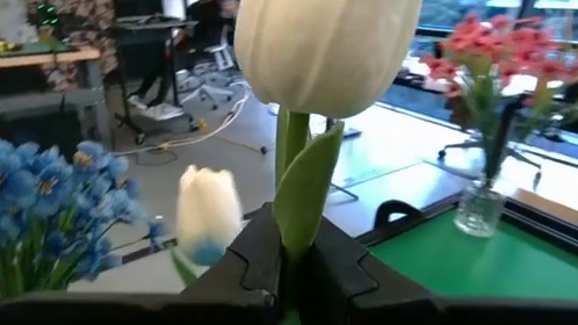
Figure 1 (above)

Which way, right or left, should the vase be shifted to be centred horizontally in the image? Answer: left
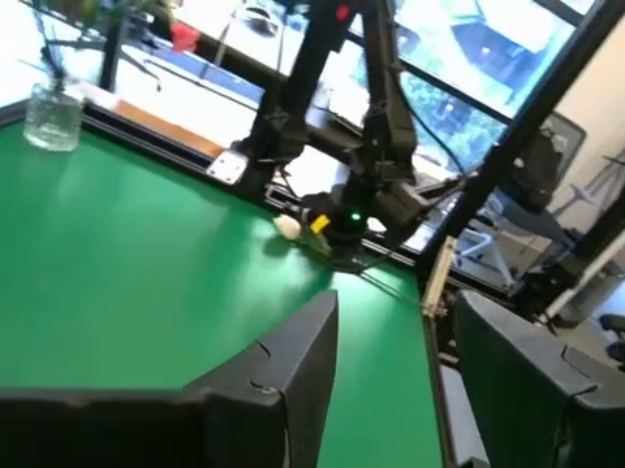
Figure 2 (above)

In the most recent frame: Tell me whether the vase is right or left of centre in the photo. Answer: left
